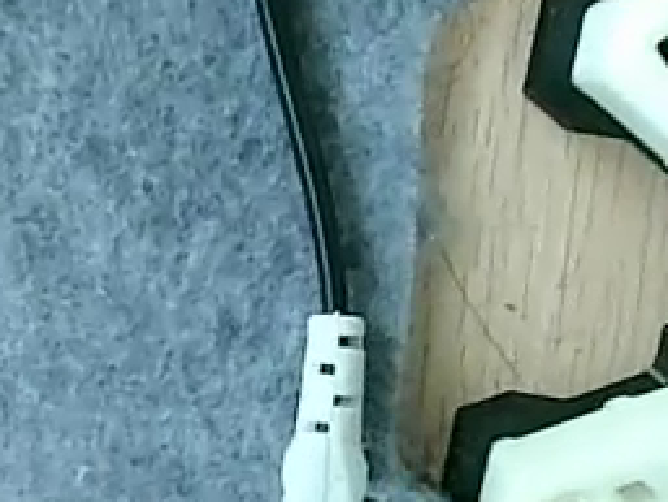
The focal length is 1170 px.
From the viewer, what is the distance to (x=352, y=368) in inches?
5.73

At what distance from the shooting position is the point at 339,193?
0.497 feet

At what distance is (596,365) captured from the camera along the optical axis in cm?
16.0

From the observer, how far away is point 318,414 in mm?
142

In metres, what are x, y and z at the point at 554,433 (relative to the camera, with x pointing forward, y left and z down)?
(0.150, -0.028, 0.023)

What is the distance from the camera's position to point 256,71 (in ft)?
0.49

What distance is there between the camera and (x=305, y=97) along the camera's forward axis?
149 millimetres

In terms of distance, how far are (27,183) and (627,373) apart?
0.08 m

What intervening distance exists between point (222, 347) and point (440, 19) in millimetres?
49

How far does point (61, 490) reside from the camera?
15.6cm

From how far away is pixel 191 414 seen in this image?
15.5cm

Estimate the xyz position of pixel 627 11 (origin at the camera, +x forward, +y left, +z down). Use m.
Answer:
(0.141, -0.033, -0.027)

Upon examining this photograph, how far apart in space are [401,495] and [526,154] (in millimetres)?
48

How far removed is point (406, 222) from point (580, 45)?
0.095 ft

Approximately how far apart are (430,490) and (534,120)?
51mm

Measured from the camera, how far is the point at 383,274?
0.15 metres

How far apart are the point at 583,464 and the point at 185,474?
52 mm

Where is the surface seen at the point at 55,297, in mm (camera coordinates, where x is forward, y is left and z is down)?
(152, 36, 6)
